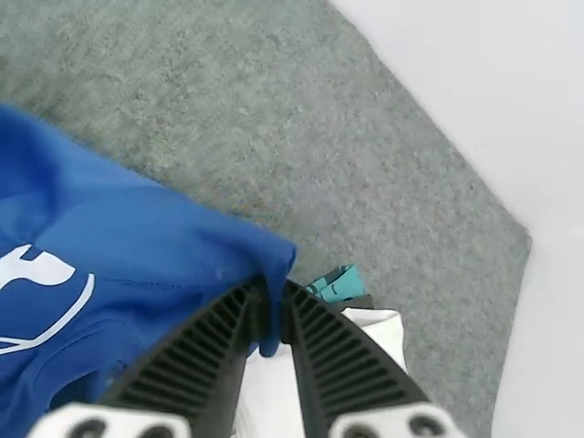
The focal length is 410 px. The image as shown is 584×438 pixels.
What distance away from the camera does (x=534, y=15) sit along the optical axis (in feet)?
1.221

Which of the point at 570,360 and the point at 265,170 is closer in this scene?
the point at 265,170

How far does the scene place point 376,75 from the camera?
47.3 cm

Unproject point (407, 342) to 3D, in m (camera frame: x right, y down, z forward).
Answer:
(0.113, 0.131, 0.439)

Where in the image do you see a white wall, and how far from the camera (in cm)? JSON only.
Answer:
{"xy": [474, 90], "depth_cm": 45.8}

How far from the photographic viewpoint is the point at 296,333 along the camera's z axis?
10.7cm

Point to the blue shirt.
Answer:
[109,246]

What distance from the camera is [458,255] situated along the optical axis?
0.514 meters

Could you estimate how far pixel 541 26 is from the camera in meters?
0.377

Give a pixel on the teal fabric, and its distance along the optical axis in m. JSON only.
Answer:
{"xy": [333, 283], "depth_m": 0.377}

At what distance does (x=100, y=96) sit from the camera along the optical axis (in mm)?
292

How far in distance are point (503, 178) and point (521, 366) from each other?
23.8 cm

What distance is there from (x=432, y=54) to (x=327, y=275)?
267 mm

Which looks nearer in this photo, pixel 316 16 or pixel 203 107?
pixel 203 107

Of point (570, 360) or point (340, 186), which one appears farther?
point (570, 360)

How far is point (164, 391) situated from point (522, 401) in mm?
538

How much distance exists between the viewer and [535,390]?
490 mm

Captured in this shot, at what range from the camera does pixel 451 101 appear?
481 mm

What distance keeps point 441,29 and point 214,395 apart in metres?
0.440

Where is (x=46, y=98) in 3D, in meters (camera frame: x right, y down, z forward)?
(-0.168, -0.080, 0.272)
